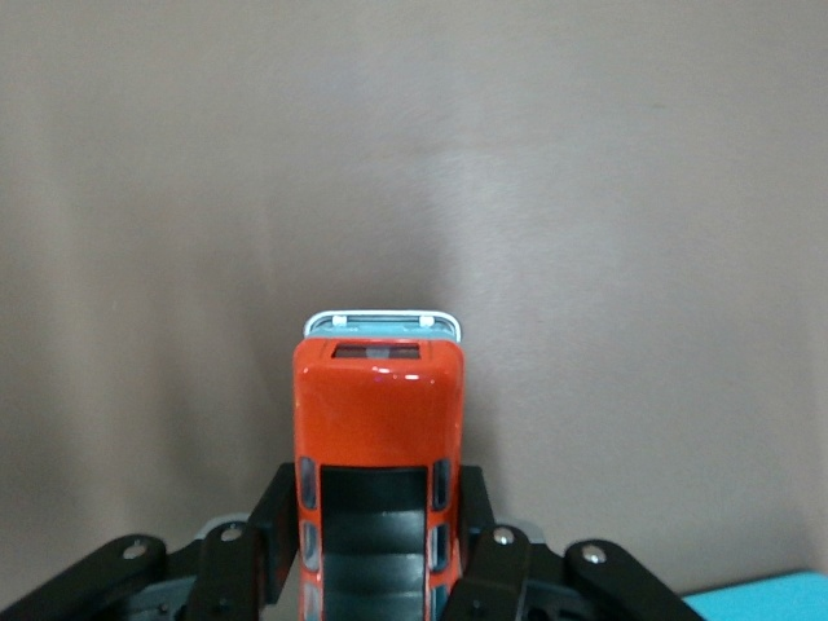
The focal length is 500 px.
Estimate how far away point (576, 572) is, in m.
0.103
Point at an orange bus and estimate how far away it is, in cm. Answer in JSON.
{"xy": [378, 374], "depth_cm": 12.6}
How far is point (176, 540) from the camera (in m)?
0.182
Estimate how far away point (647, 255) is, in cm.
18.1
